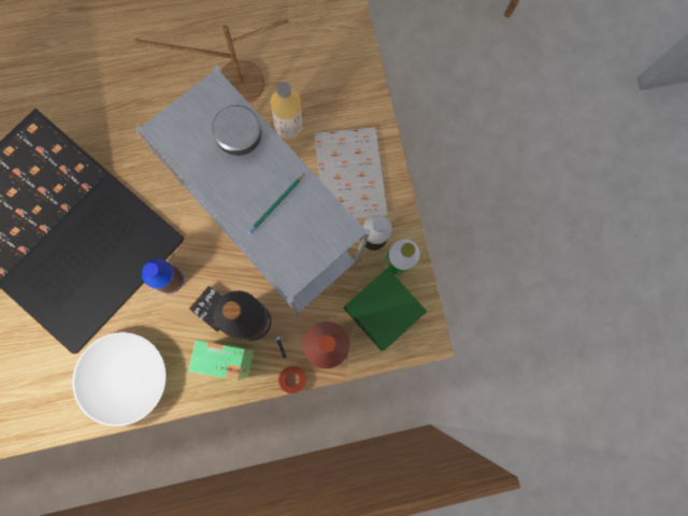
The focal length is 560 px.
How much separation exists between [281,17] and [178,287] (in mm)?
726

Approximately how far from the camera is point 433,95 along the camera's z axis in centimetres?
205.4

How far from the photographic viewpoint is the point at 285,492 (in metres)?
1.318

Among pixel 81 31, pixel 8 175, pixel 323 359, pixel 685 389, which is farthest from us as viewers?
pixel 685 389

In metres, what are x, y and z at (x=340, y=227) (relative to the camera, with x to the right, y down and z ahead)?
(-0.007, -0.054, 0.989)

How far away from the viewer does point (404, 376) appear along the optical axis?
187.0 centimetres

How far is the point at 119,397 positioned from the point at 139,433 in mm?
649

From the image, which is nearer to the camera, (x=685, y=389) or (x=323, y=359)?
(x=323, y=359)

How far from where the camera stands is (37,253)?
127.0cm

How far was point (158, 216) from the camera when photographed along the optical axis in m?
1.297

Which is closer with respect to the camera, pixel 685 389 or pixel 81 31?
pixel 81 31

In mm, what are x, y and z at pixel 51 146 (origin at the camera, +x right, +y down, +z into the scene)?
(-627, -238, 1191)

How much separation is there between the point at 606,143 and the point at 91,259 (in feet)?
5.842

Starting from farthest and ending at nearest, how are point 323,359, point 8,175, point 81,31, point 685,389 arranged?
point 685,389 → point 81,31 → point 8,175 → point 323,359

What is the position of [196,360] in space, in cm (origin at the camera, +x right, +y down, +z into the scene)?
(-29.1, 20.2, 109.5)

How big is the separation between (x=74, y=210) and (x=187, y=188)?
261 mm

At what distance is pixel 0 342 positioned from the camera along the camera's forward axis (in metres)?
1.244

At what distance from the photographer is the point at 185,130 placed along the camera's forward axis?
39.68 inches

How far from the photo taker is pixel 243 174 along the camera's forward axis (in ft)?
3.275

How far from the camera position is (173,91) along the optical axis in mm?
1366

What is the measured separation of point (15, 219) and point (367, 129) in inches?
32.22

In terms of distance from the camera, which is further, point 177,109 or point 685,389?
point 685,389

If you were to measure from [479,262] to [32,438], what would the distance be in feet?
4.659
